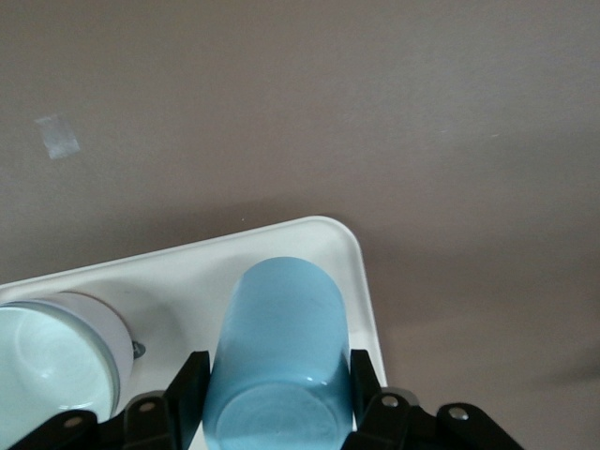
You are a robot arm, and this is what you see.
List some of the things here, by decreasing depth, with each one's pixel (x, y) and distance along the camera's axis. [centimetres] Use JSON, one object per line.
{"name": "white tray", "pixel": [173, 301], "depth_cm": 29.1}
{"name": "white mug", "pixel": [60, 352], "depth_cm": 27.9}
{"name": "clear tape piece", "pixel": [59, 139], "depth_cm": 26.8}

